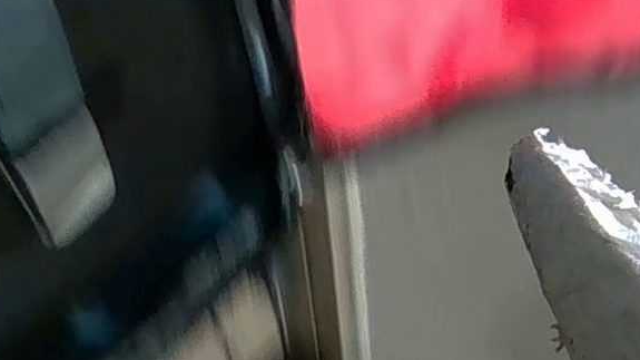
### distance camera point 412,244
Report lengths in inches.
Roughly 20.2 inches.

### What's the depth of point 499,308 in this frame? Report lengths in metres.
It's roughly 0.497 metres from the lens.

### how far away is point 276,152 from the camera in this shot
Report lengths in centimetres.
Approximately 27.9 centimetres.

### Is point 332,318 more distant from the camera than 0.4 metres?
yes

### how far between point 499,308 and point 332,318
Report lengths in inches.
About 6.2 inches apart.

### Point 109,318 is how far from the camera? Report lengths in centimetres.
It's roughly 22.9 centimetres from the lens.

